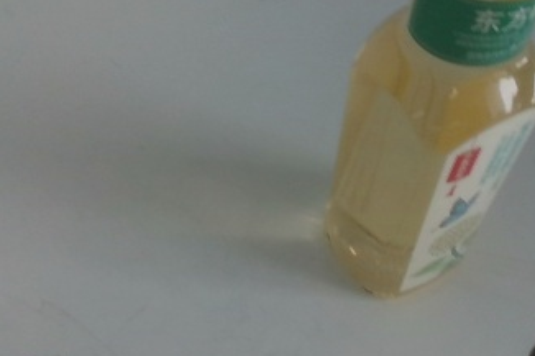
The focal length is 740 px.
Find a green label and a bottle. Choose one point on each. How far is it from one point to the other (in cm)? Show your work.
Green label: at (473, 31), depth ≈ 22.2 cm
Bottle: at (443, 107), depth ≈ 24.3 cm
Gap across the image ≈ 2.0 cm
Depth gap = 24.3 − 22.2 = 2.1 cm
Straight-line distance = √(gap across the image² + depth gap²) = √(2.0² + 2.1²) = 2.9 cm
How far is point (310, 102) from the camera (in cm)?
42.5
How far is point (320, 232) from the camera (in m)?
0.376
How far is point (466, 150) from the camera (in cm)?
25.2
